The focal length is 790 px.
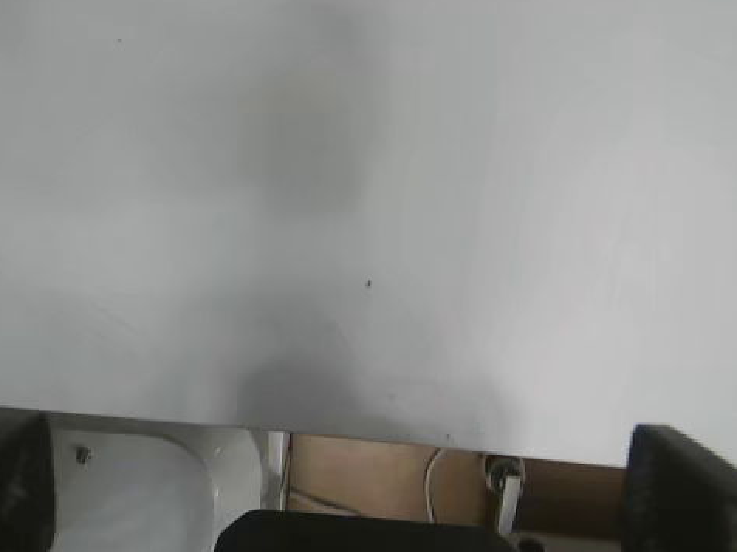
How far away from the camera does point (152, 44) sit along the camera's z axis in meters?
0.219

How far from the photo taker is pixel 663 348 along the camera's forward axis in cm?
23.8

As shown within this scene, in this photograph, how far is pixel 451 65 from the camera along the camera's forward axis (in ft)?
0.724

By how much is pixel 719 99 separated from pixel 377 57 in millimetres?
95

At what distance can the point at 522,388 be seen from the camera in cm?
24.0

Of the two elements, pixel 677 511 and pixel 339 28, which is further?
pixel 339 28

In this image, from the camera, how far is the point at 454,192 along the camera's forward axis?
22.8cm

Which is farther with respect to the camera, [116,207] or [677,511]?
[116,207]

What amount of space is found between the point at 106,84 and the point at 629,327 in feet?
0.544

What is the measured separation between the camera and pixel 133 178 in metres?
0.227

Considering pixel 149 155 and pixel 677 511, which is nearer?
pixel 677 511

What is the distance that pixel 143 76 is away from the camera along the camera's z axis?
22.1 centimetres

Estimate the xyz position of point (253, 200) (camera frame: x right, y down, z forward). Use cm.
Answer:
(-3.3, -2.2, 22.8)

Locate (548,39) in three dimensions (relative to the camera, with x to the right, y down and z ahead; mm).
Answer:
(49, -65, 219)

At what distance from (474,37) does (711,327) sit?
10.9 cm

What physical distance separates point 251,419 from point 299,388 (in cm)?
1.8

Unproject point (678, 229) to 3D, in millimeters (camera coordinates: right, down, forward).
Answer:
(88, -13, 231)

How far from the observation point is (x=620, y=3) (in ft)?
0.714

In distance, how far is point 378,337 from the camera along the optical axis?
23.7 cm

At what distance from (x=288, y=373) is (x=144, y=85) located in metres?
0.093

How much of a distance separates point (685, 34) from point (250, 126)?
121 mm
